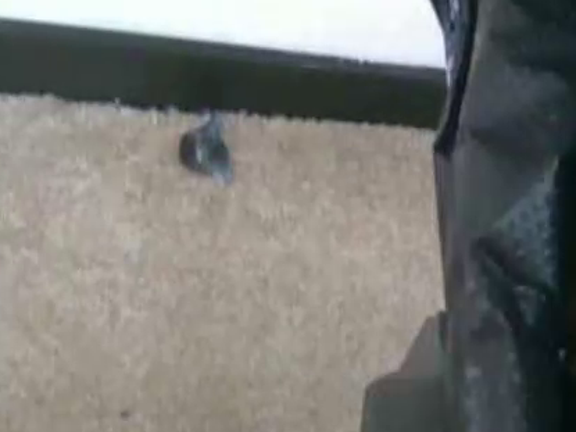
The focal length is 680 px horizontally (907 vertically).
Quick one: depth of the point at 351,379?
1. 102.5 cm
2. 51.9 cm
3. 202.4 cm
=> 2
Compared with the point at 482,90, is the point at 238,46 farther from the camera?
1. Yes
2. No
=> 1
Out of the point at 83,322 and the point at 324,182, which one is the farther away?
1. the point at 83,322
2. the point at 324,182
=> 2
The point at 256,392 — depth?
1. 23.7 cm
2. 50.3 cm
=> 2
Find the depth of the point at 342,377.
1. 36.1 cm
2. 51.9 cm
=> 2
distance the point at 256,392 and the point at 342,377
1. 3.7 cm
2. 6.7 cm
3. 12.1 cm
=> 2
